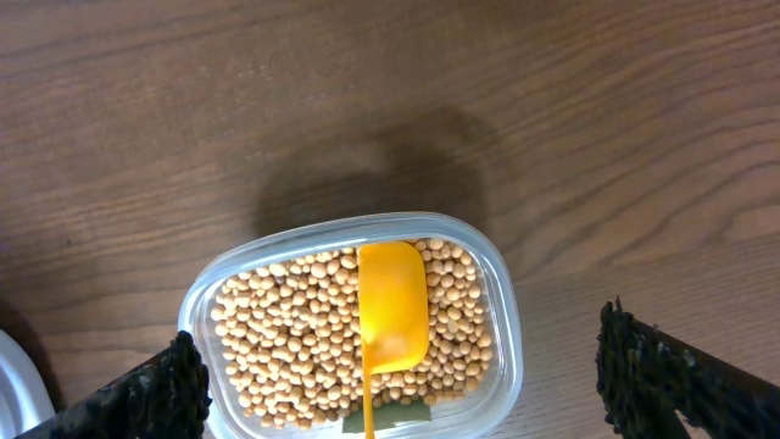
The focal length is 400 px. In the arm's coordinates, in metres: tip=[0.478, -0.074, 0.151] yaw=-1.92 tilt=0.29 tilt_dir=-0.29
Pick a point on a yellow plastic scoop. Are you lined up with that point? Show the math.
Yellow plastic scoop: at (391, 274)
Where the gripper would land: (390, 265)
Offset right in the image ≈ 0.000 m
Offset up in the image ≈ -0.004 m
Image right, in the arm's axes = (cos(yaw), sin(yaw)) = (cos(-1.92), sin(-1.92)) = (-0.342, -0.940)
Image up, in the arm's axes = (-sin(yaw), cos(yaw)) = (0.940, -0.342)
Move = offset right × image right + offset up × image up = 0.000 × (-0.342, -0.940) + (-0.004) × (0.940, -0.342) = (-0.004, 0.001) m
New position = tip + move = (0.478, -0.074) + (-0.004, 0.001) = (0.474, -0.073) m
Length of the move = √((-0.004)² + 0.001²) = 0.004 m
Lined up (within 0.02 m)? 0.004 < 0.02, so yes
